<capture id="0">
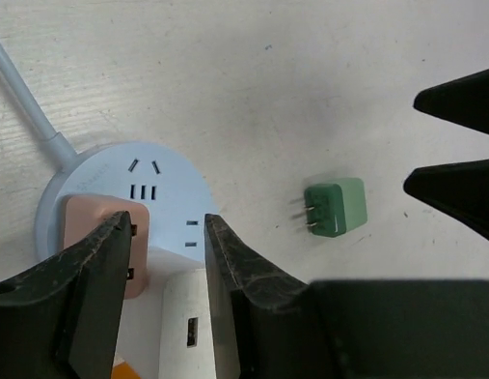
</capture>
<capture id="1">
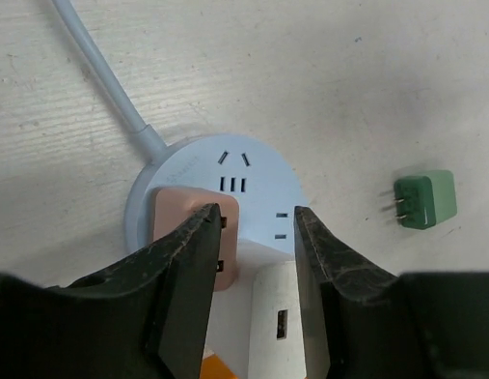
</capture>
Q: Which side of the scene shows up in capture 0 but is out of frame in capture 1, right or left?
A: right
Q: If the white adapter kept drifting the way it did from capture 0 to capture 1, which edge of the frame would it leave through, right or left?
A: right
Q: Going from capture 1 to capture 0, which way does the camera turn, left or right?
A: right
